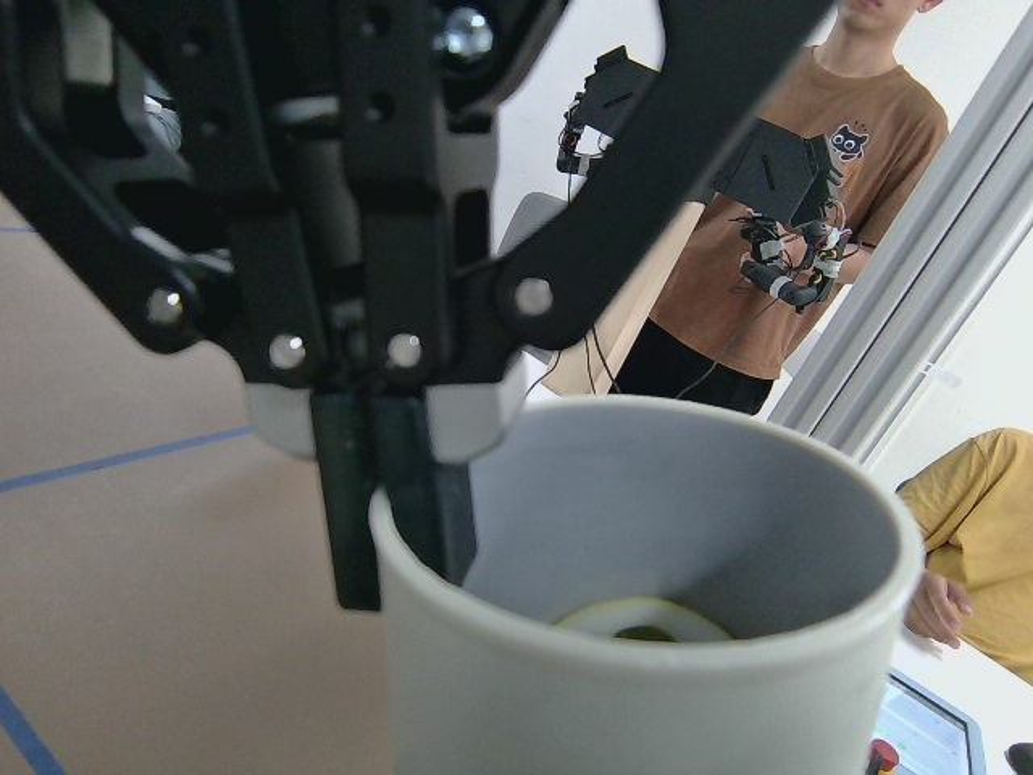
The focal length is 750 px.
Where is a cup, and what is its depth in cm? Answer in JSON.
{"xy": [715, 515], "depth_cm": 15.9}
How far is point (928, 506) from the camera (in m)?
1.330
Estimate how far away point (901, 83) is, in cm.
140.4
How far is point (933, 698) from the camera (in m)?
0.893
